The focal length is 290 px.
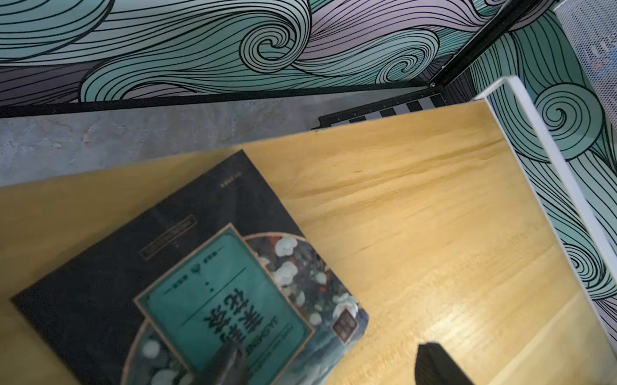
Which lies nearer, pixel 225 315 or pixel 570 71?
pixel 225 315

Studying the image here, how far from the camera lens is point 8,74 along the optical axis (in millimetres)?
389

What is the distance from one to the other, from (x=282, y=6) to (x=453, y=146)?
356 millimetres

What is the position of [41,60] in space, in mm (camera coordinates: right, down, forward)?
(-324, -152, 387)

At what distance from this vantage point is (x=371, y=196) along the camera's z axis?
0.484 ft

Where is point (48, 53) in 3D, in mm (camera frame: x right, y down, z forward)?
(-312, -158, 383)

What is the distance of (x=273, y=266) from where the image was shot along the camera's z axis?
116 millimetres

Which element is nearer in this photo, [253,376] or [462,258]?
[253,376]

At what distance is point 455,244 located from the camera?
158 millimetres

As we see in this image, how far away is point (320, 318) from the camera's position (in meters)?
0.12

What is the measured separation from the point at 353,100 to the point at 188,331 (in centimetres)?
59.2

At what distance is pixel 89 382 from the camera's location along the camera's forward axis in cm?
8.9

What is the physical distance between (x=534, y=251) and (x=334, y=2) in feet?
1.38

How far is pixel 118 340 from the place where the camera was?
9.4 centimetres

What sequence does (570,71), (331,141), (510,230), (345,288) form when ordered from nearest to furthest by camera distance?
(345,288) < (331,141) < (510,230) < (570,71)

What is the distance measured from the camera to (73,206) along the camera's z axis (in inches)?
4.08

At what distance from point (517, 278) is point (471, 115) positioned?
4.13 inches

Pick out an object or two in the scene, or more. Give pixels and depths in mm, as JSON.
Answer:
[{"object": "teal-faced black square sachet", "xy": [207, 301], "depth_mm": 104}]
